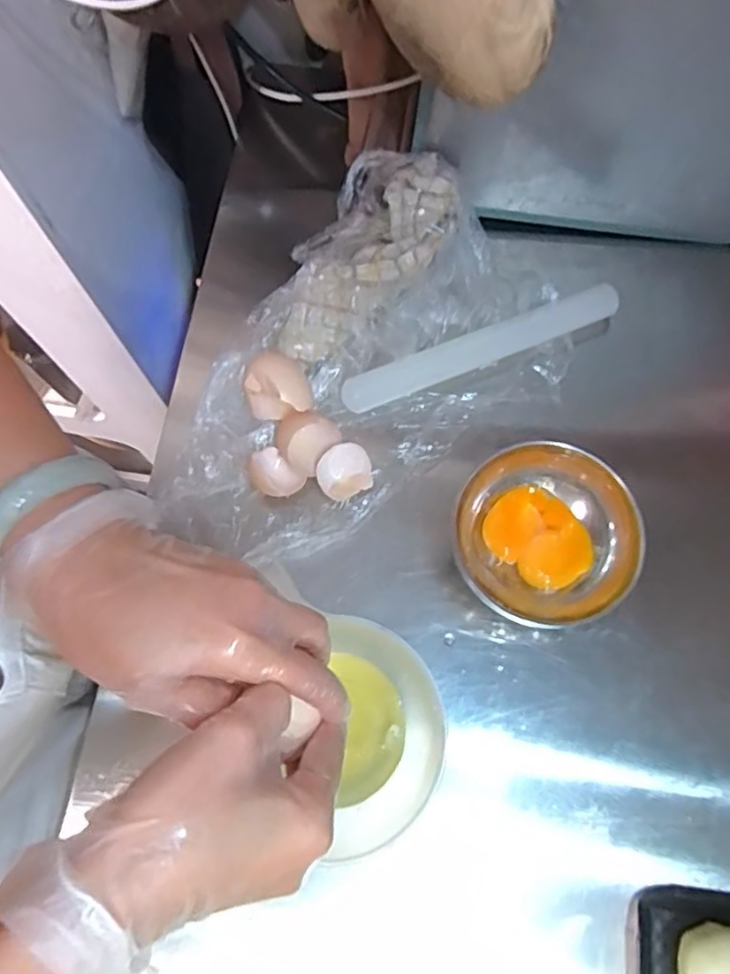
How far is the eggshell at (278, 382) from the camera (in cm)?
44.3
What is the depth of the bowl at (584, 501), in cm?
41.7
